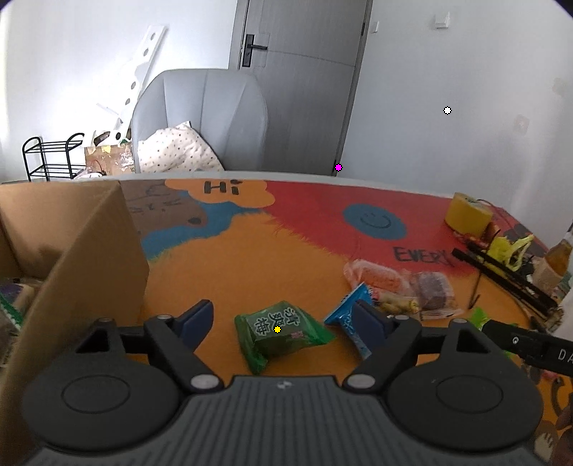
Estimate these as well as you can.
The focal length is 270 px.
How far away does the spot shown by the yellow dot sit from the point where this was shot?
Roughly 16.4 centimeters.

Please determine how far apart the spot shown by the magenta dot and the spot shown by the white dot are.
120.1 centimeters

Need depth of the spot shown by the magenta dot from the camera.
201.4 centimeters.

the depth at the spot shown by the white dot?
Its depth is about 83.5 centimeters.

